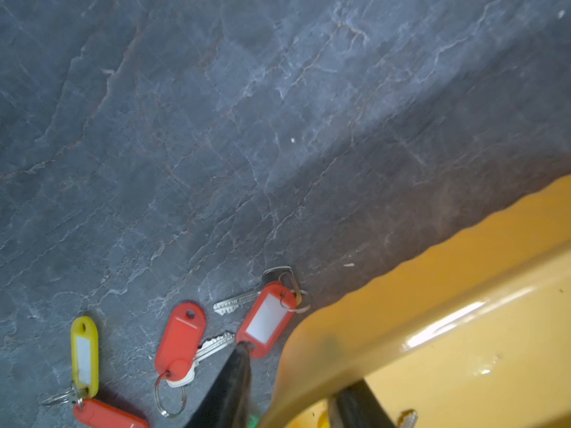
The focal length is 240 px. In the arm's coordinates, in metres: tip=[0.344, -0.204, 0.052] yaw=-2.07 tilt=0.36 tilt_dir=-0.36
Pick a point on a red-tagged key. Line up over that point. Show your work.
Red-tagged key: pixel (267, 320)
Where the gripper would land: (291, 301)
Offset right in the picture ≈ -0.014 m
Offset up in the picture ≈ -0.011 m
Picture right, in the arm's axes = (cos(yaw), sin(yaw)) = (cos(-2.07), sin(-2.07)) = (-0.479, -0.878)
Picture up, in the arm's axes = (-sin(yaw), cos(yaw)) = (0.878, -0.479)
Move = offset right · picture right + offset up · picture up = -0.014 · (-0.479, -0.878) + (-0.011) · (0.878, -0.479) = (-0.003, 0.018) m
New position = tip + move = (0.344, -0.204) + (-0.003, 0.018) = (0.341, -0.186) m
Distance to move = √((-0.003)² + 0.018²) = 0.018 m
Lined up already (within 0.02 m)? 0.018 < 0.02, so yes
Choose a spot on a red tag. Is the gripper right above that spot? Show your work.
Red tag: pixel (184, 330)
Where the gripper would land: (291, 301)
Offset right in the picture ≈ -0.066 m
Offset up in the picture ≈ -0.020 m
Picture right, in the arm's axes = (cos(yaw), sin(yaw)) = (cos(-2.07), sin(-2.07)) = (-0.479, -0.878)
Picture up, in the arm's axes = (-sin(yaw), cos(yaw)) = (0.878, -0.479)
Move = offset right · picture right + offset up · picture up = -0.066 · (-0.479, -0.878) + (-0.020) · (0.878, -0.479) = (0.014, 0.068) m
New position = tip + move = (0.344, -0.204) + (0.014, 0.068) = (0.358, -0.136) m
Distance to move = √(0.014² + 0.068²) = 0.069 m
Lined up (within 0.02 m)? 0.069 ≥ 0.02, so no
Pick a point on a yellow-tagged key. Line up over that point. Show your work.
Yellow-tagged key: pixel (84, 330)
Where the gripper would land: (291, 301)
Offset right in the picture ≈ -0.131 m
Offset up in the picture ≈ -0.023 m
Picture right, in the arm's axes = (cos(yaw), sin(yaw)) = (cos(-2.07), sin(-2.07)) = (-0.479, -0.878)
Picture up, in the arm's axes = (-sin(yaw), cos(yaw)) = (0.878, -0.479)
Move = offset right · picture right + offset up · picture up = -0.131 · (-0.479, -0.878) + (-0.023) · (0.878, -0.479) = (0.043, 0.126) m
New position = tip + move = (0.344, -0.204) + (0.043, 0.126) = (0.387, -0.078) m
Distance to move = √(0.043² + 0.126²) = 0.133 m
Lined up already (within 0.02 m)? 0.133 ≥ 0.02, so no
